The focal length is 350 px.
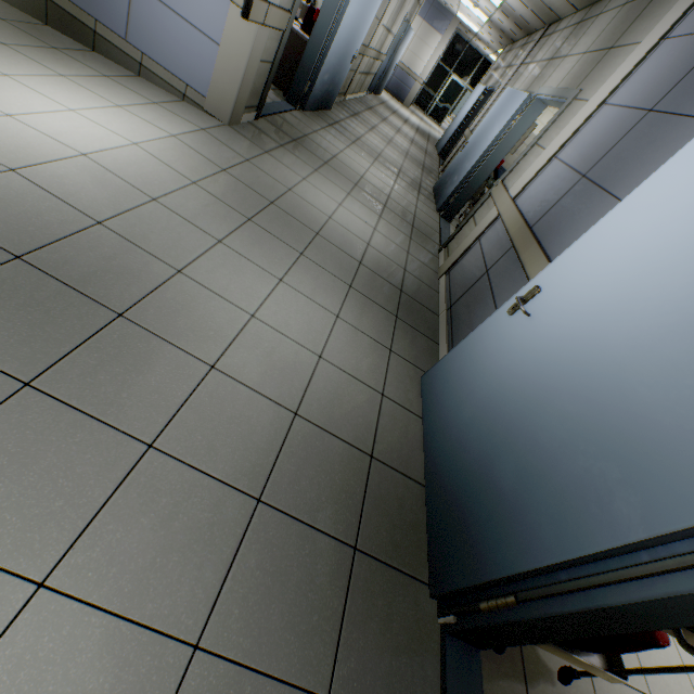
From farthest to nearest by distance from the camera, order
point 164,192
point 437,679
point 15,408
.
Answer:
point 164,192, point 437,679, point 15,408

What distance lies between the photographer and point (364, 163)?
5.88 meters

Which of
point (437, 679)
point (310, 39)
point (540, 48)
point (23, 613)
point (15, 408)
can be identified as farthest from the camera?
point (540, 48)

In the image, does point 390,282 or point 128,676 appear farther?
point 390,282

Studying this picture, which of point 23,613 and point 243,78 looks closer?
point 23,613

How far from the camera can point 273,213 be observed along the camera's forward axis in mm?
3152

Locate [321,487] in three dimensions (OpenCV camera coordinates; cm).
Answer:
(-12, 69, 169)

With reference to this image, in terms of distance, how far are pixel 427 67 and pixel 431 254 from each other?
14.3m

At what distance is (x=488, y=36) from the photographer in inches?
473

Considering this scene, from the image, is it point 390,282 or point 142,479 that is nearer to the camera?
point 142,479

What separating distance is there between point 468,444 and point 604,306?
2.97 feet

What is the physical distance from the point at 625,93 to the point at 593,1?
3767 mm

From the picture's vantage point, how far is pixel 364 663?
1.33 meters

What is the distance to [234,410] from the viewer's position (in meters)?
1.71

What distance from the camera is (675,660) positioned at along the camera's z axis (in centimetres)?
223

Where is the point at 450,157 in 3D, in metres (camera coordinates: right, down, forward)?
(2.60, -4.76, 8.73)

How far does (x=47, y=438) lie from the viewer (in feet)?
4.09

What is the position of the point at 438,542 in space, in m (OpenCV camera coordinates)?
(0.45, 0.96, 1.70)

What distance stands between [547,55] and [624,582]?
772 centimetres

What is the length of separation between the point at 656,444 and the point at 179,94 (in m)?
4.91

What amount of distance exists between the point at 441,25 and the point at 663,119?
16053mm

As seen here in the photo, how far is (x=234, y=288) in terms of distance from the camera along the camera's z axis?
225 centimetres

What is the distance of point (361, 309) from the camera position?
2906 mm
